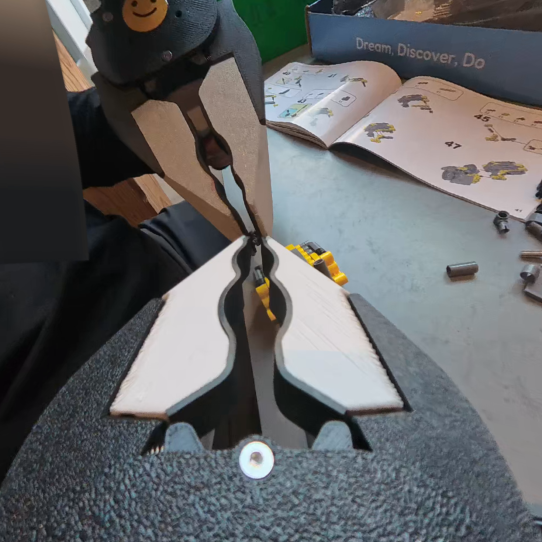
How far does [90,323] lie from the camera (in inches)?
8.15

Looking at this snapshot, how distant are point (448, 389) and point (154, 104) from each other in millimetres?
181

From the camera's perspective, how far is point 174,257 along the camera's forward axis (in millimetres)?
385

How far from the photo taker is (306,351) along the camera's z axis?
0.078 meters

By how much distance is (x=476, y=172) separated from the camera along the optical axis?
250 millimetres

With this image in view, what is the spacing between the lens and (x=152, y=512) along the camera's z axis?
4.5 cm

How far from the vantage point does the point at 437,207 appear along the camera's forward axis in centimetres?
24.1

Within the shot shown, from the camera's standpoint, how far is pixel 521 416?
0.514 feet

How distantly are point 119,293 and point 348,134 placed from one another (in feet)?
0.853

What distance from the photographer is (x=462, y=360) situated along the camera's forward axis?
0.580 ft

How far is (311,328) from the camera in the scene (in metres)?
0.085

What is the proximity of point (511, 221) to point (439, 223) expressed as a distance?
4.5cm

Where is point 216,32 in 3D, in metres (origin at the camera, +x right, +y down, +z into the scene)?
(-0.030, -0.128, 0.158)

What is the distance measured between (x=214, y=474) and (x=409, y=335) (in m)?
0.171

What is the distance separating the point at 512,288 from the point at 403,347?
0.530 feet

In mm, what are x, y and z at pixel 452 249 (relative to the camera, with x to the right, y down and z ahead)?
(128, -15, 218)

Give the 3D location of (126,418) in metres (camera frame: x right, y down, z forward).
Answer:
(-0.031, 0.031, 0.061)

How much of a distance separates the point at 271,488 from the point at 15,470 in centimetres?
4.6
